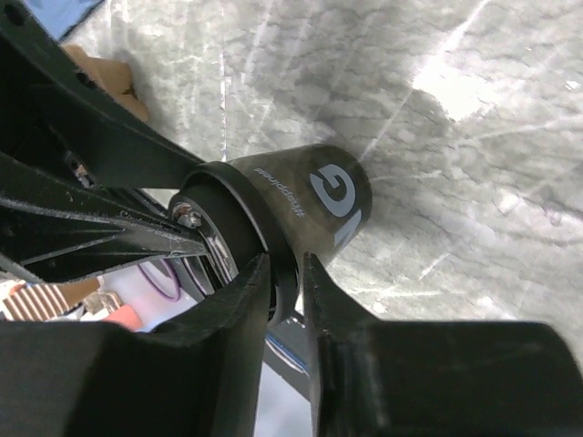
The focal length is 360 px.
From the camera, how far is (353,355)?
4.3 centimetres

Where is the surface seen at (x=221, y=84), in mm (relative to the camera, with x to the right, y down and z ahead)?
(-60, -103, 278)

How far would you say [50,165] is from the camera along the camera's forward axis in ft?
0.591

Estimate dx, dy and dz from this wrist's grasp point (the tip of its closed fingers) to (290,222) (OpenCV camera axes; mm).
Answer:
(2, -16, 14)

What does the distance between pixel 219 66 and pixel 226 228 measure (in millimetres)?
170

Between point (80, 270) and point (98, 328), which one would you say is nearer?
point (98, 328)

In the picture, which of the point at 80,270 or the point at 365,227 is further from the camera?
the point at 365,227

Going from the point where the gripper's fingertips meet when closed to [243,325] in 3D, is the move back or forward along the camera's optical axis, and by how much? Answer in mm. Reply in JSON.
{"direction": "back", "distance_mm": 50}

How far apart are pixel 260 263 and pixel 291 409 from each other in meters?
0.385

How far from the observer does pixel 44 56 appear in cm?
15.0

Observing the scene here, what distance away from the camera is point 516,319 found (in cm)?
19.9

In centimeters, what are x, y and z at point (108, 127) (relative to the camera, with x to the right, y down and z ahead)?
(-9.0, -4.2, 17.0)

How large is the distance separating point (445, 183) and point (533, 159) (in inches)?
1.67

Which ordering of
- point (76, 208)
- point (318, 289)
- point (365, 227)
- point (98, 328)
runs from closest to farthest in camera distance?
1. point (98, 328)
2. point (318, 289)
3. point (76, 208)
4. point (365, 227)

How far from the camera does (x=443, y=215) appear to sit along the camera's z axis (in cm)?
20.2

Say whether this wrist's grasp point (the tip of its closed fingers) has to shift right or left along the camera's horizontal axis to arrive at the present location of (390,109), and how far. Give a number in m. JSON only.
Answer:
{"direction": "right", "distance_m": 0.056}

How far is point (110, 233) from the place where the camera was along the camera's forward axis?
16.2 centimetres

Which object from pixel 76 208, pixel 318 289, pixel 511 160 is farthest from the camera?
pixel 511 160

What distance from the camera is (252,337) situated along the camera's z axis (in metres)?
0.111

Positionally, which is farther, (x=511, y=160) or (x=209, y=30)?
(x=209, y=30)

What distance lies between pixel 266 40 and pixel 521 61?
14.9cm

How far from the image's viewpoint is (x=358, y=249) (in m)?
0.257

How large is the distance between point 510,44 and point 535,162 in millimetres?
53

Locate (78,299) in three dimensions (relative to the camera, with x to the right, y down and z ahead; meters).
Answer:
(-0.490, 0.187, 0.793)

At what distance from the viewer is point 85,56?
0.318 meters

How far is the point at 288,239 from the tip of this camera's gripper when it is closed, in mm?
12

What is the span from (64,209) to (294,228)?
9.3 cm
